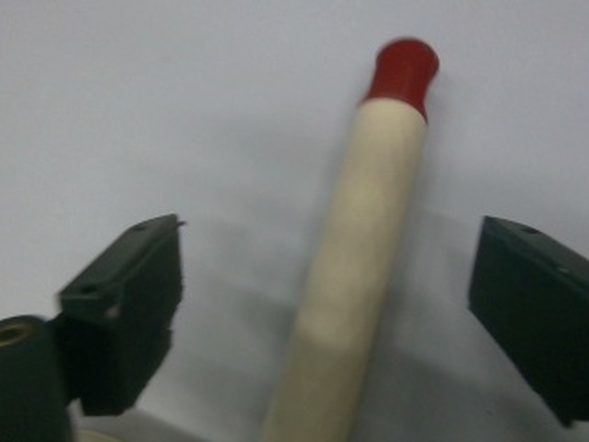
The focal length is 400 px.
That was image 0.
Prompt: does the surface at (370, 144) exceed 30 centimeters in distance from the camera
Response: No.

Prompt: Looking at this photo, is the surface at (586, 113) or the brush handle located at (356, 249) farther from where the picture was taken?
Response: The farther one is the surface at (586, 113).

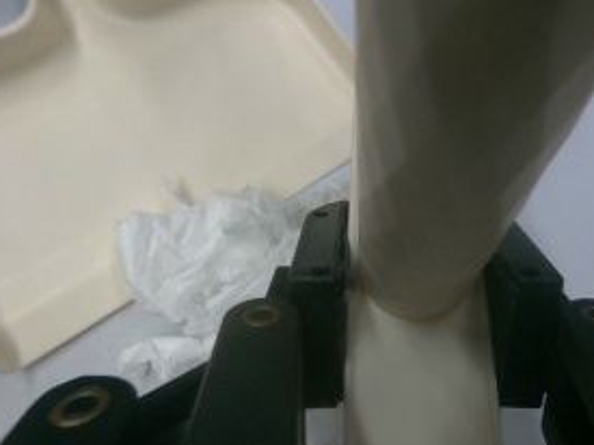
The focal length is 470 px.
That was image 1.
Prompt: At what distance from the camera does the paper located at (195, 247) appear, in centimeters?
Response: Looks like 17.7 centimeters.

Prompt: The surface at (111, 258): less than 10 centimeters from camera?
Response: No.

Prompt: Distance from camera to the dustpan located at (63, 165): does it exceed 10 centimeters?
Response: Yes.

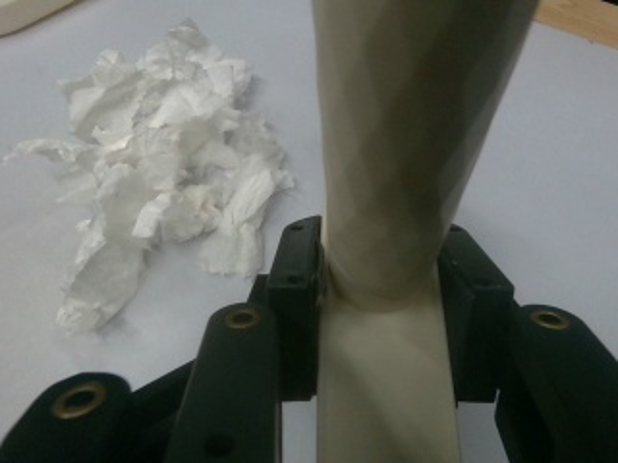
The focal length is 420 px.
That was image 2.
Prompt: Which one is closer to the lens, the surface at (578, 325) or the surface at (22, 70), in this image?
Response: Pretty sure it's the surface at (578, 325).

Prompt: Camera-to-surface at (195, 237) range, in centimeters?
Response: It's roughly 20.4 centimeters from the lens.

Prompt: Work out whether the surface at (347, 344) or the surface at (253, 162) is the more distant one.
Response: The surface at (253, 162), by depth.

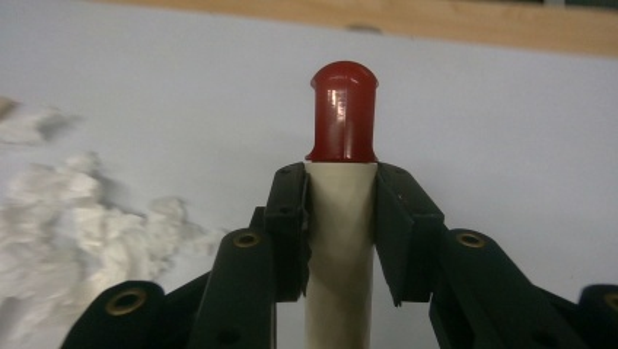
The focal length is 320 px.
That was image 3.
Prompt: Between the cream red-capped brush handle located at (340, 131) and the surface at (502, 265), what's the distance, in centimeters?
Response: Around 5.2 centimeters.

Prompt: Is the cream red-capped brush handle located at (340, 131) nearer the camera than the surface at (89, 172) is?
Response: Yes.

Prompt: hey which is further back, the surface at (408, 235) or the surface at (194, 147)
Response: The surface at (194, 147), I'd say.

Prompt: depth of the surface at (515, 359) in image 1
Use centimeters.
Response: 7.6 centimeters, roughly.

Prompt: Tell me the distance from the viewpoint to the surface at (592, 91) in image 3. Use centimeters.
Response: Roughly 23.7 centimeters.

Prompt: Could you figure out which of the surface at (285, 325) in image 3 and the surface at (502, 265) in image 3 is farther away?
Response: The surface at (285, 325) in image 3 is further.

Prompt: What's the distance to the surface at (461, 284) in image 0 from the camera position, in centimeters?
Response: Looks like 11.9 centimeters.

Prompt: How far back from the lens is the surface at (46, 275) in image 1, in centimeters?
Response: Estimated at 18.2 centimeters.

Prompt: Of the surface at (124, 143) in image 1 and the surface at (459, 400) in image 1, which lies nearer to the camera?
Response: That would be the surface at (459, 400) in image 1.

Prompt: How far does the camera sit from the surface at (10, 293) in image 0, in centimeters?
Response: 13.0 centimeters.

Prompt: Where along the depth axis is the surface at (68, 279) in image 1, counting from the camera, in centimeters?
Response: Depth: 18.2 centimeters.

